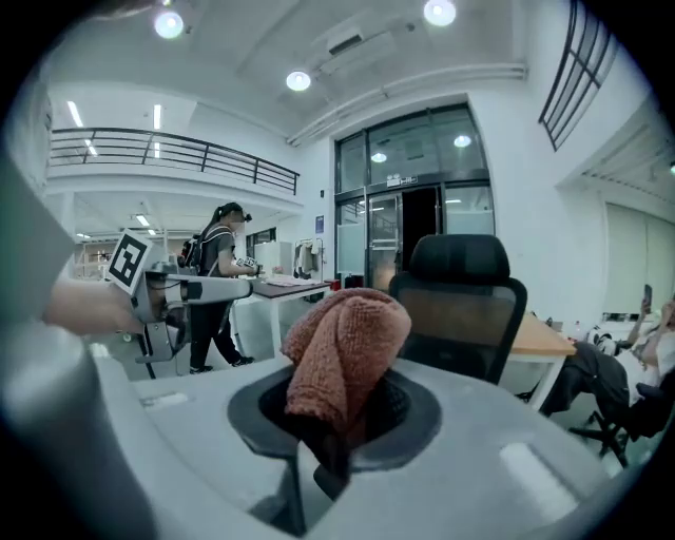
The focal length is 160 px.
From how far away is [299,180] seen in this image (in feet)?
13.771

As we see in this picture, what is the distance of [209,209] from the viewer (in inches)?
122.69

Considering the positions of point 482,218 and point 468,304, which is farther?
point 482,218

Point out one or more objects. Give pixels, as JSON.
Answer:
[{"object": "bunched red cloth", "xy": [344, 352]}]

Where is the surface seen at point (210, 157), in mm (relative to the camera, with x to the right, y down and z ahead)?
(-2709, -2442, 2371)

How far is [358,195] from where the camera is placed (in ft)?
11.339

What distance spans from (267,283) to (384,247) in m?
2.502

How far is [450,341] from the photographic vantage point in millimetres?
465

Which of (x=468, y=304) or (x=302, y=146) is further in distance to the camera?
(x=302, y=146)

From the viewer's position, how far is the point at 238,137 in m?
2.680

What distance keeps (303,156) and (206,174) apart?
2.798 m

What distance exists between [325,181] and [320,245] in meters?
1.621

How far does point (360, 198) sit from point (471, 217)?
236.3cm

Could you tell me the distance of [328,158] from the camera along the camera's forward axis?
3.548 meters

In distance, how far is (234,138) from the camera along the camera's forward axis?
8.586ft

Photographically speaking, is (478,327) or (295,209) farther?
(295,209)

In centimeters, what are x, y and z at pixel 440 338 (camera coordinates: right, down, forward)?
(35.6, 22.7, 48.8)

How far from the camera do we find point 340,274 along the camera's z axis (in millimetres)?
4083
